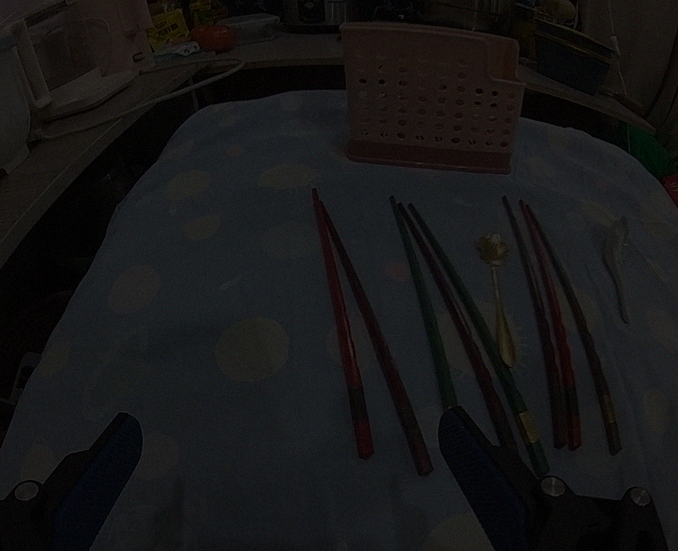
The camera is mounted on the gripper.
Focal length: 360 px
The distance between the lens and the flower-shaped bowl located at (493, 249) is 26.9 centimetres.
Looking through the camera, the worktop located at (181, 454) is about 16.5 centimetres away.
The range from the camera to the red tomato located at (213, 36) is 68.3 centimetres.
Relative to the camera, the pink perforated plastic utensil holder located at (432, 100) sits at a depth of 31.8 centimetres.
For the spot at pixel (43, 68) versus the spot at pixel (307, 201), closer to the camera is the spot at pixel (307, 201).
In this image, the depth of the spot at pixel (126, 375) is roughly 19.6 centimetres.
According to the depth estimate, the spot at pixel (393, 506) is 15.2 centimetres from the camera.
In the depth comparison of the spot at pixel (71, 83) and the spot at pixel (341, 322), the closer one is the spot at pixel (341, 322).
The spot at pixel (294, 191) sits 33.5 centimetres from the camera.
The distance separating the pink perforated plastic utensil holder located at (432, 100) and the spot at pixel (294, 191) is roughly 16.4 centimetres.
